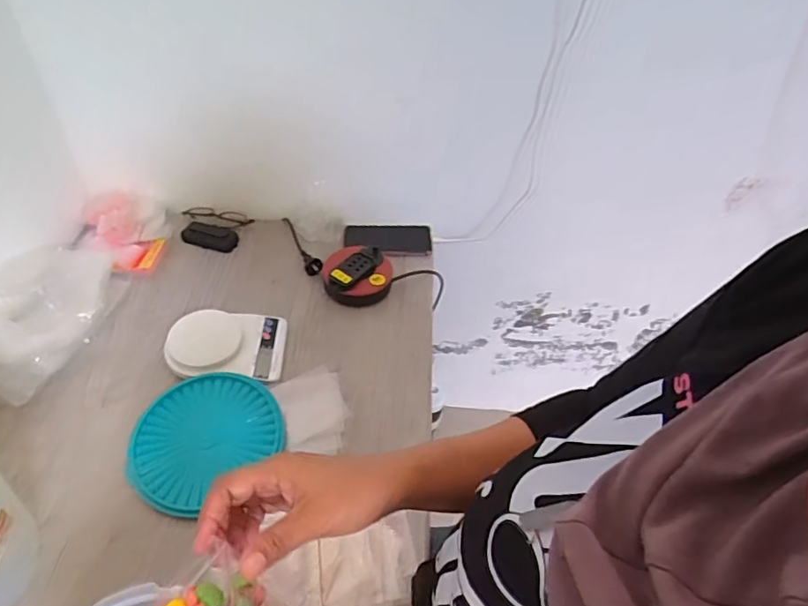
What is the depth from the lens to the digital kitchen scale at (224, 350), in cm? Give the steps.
Opposite edges: (164, 341), (285, 349)
True size parallel to the image plane: about 19.0 cm
Size in pixels = sqrt((285 - 164)^2 + (349 - 341)^2) = 121 px
Focal length: about 540 px
Depth = focal length * true size / size in pixels = 540 * 19.0 / 121 = 84.8 cm
